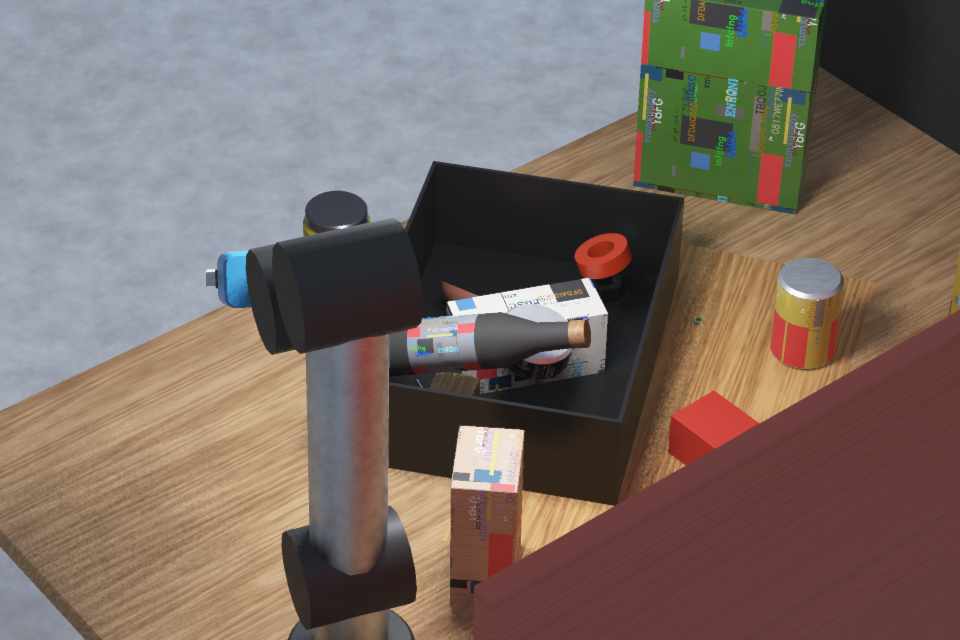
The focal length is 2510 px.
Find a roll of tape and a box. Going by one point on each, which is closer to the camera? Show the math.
Roll of tape: pixel (603, 256), depth ≈ 283.4 cm
Box: pixel (484, 507), depth ≈ 248.6 cm
Depths: 248.6 < 283.4
Answer: box
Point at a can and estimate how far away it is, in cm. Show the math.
Location: (806, 313)
Edge pixels: (800, 368), (813, 258)
Size in the image = √((813 − 800)² + (368 − 258)²) = 111 px
Physical size ≈ 12.7 cm
Distance from the camera = focal length × physical size ÷ size in the image = 2510 × 12.7 ÷ 111 = 287.2 cm
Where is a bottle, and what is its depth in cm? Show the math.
Location: (479, 342)
Edge pixels: (487, 313), (491, 368)
Size in the image = √((491 − 487)² + (368 − 313)²) = 55 px
Physical size ≈ 5.9 cm
Distance from the camera = focal length × physical size ÷ size in the image = 2510 × 5.9 ÷ 55 = 269.3 cm
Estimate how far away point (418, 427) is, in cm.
268.3
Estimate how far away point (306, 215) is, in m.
2.876
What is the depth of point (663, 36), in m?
2.980
